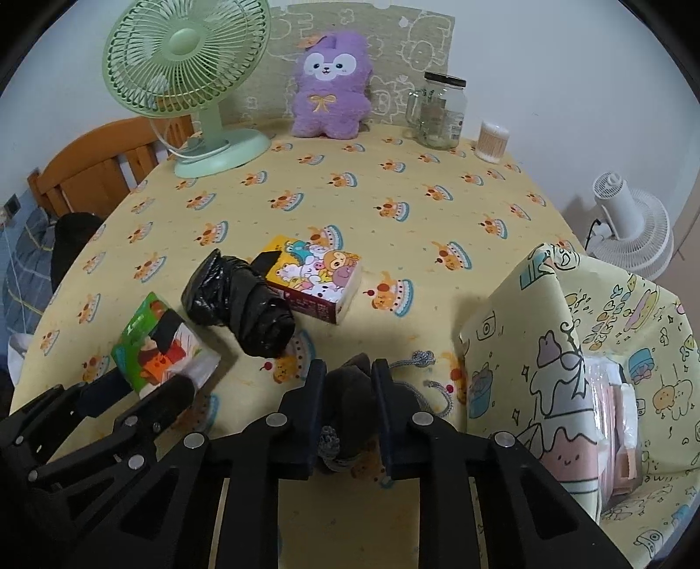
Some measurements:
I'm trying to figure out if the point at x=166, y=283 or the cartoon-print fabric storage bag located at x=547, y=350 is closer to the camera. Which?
cartoon-print fabric storage bag located at x=547, y=350
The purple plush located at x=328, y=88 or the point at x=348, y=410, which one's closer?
point at x=348, y=410
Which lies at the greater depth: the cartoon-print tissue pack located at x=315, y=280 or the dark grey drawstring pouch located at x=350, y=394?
cartoon-print tissue pack
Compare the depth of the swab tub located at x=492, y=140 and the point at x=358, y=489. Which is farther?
swab tub located at x=492, y=140
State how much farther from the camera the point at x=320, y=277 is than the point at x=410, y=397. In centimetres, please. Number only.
8.8
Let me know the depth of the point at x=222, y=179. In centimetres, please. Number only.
31.8
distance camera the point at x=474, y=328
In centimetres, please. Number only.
14.7
